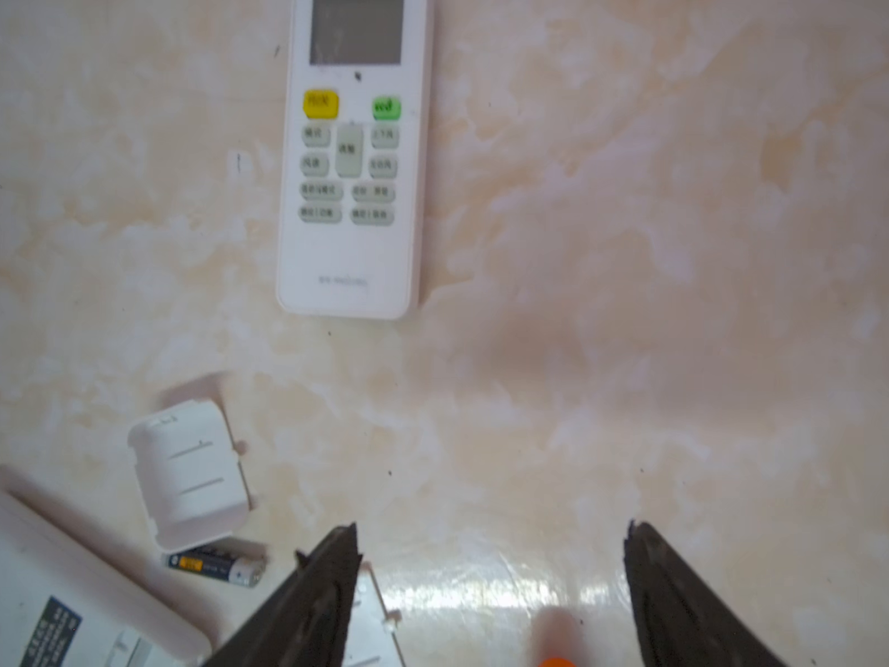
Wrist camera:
[request] Sighting down the gripper, is the remote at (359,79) within 2 inches of that line?
[reply] No
[request] How far ahead of the fingertips, in the direction they point, is the remote, in inches? Tell me briefly.
[reply] About 4.2 inches, forward only.
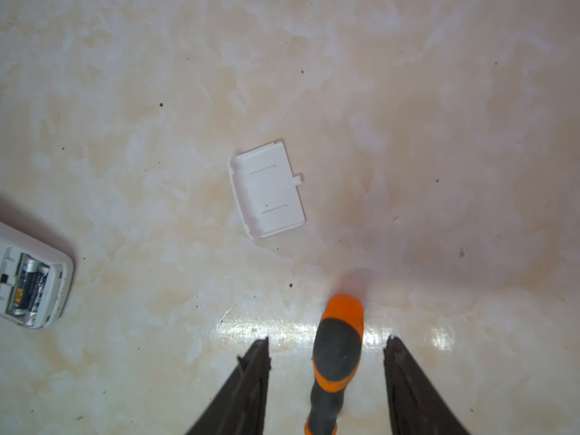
[request] Sighting down the gripper, is the screwdriver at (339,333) within 2 inches of that line?
[reply] Yes
[request] How far ahead of the fingertips, in the direction they point, is the screwdriver, in inches? Tell me briefly.
[reply] About 1.0 inches, forward only.
